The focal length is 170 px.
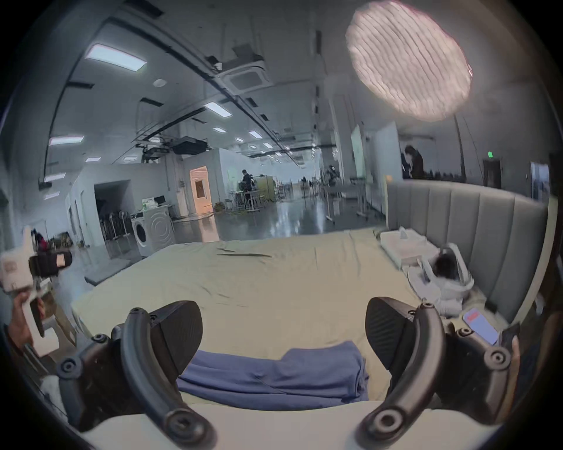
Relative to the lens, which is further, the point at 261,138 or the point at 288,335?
the point at 261,138

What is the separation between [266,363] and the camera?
0.314m

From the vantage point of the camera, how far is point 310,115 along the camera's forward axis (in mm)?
6547

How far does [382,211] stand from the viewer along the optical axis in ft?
10.781

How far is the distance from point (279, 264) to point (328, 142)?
741.7 centimetres

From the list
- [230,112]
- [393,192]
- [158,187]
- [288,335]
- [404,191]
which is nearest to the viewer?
[288,335]

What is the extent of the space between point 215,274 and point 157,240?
234.3cm

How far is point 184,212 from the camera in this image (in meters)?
7.122

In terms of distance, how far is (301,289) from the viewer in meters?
0.622

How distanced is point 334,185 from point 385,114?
509.7 centimetres

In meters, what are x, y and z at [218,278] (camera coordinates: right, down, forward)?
(-0.316, 0.264, 0.768)

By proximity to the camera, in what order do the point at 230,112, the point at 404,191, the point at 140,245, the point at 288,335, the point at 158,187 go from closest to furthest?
1. the point at 288,335
2. the point at 404,191
3. the point at 140,245
4. the point at 230,112
5. the point at 158,187

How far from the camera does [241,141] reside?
7.300 meters

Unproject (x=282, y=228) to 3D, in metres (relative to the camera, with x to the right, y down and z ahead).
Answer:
(0.022, 0.059, 3.512)

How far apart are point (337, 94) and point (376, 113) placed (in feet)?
5.700

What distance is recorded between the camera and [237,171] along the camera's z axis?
7.403 m

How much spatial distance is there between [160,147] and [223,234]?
592.6cm

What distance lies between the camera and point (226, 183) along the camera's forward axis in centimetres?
700.8

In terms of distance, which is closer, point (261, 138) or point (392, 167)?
point (392, 167)

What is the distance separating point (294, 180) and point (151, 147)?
6750 mm

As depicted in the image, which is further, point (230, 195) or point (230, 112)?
point (230, 195)

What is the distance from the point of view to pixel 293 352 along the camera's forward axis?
339 mm

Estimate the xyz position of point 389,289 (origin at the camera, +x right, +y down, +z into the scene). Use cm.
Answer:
(40.5, 24.0, 51.1)
